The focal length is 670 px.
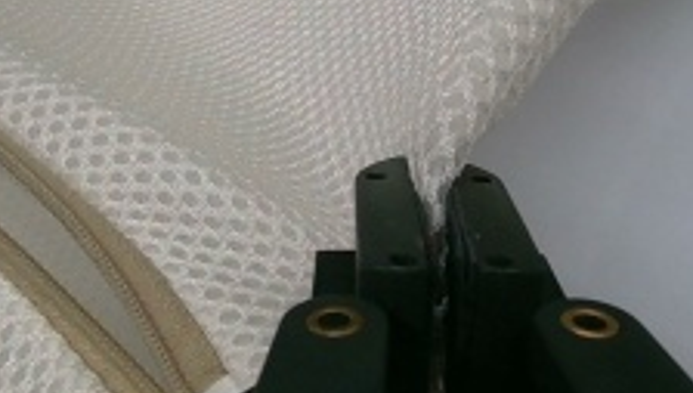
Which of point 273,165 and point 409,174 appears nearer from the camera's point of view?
point 409,174

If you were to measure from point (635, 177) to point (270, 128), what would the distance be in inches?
3.66

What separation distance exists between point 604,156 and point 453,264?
105 mm

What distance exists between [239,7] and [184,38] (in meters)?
0.018

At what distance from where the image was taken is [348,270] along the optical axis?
8.9 centimetres

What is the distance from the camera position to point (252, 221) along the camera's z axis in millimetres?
105

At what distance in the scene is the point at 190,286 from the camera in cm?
10.0

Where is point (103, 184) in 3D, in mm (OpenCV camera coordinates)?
(-40, -2, 113)

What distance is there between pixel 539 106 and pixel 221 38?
9.0cm

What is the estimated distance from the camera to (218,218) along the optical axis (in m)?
0.105

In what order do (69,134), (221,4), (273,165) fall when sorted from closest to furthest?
(69,134) → (273,165) → (221,4)

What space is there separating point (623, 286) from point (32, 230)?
0.126 metres

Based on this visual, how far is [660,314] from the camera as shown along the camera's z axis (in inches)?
5.90

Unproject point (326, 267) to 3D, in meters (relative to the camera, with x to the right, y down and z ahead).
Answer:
(-0.003, 0.009, 0.089)

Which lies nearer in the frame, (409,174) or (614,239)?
(409,174)

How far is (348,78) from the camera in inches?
6.35

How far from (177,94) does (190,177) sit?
63 millimetres

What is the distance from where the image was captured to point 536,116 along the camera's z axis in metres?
0.184

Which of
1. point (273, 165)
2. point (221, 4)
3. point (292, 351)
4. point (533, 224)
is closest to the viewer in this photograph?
point (292, 351)

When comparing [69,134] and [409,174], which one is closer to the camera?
[409,174]

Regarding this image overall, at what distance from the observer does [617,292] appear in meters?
0.154

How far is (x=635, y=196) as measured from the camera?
0.547 feet

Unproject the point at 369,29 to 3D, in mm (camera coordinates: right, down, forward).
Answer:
(6, -42, 167)
